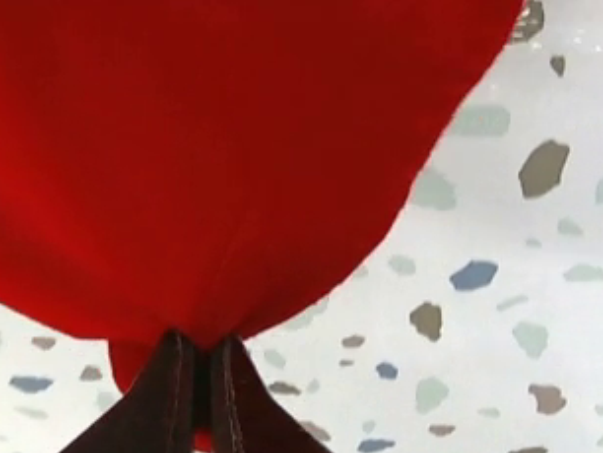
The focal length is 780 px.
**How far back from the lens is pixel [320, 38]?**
7.1 inches.

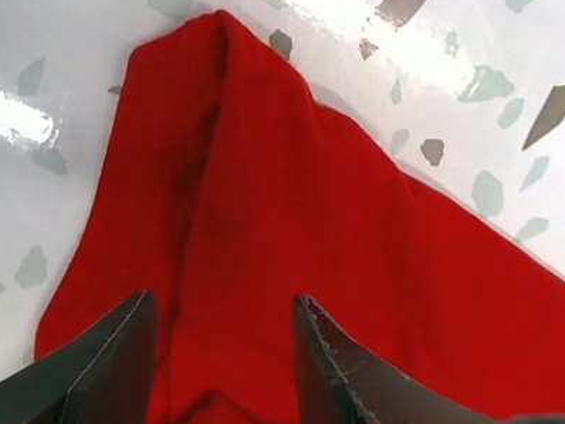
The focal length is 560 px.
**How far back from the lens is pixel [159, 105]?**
6.6 inches.

